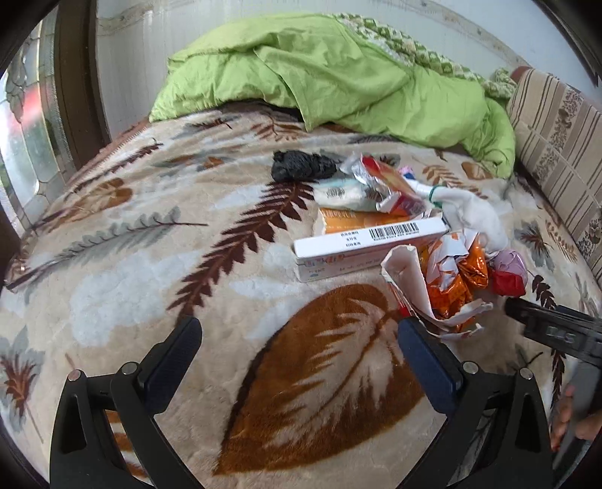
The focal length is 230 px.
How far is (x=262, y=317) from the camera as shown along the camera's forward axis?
6.05 inches

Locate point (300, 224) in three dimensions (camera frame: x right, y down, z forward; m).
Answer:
(0.000, -0.025, 0.229)

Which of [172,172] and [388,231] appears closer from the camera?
[388,231]

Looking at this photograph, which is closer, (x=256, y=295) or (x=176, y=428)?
(x=176, y=428)

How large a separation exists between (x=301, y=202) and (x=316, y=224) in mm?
49

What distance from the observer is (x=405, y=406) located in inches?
4.32

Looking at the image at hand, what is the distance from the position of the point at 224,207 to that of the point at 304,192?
0.094m

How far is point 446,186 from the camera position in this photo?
336 millimetres

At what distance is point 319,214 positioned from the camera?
0.218m

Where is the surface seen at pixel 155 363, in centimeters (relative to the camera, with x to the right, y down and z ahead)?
(-5.3, 4.1, 6.5)

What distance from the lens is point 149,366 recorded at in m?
0.062

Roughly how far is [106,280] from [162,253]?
0.064 metres

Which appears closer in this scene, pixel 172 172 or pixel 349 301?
pixel 349 301

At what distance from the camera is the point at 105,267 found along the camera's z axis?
0.164m

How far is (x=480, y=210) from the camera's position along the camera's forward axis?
155mm

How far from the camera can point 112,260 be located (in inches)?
6.73

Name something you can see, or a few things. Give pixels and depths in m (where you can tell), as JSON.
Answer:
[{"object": "crumpled green quilt", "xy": [338, 75], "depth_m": 0.383}, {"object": "long white carton", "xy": [361, 244], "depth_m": 0.140}, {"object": "striped cushion", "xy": [557, 135]}, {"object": "black crumpled bag", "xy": [301, 167], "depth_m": 0.260}, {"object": "cream fleece blanket", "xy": [158, 293], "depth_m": 0.155}, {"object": "orange box", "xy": [357, 220], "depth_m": 0.205}]

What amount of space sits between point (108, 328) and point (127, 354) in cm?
3.1
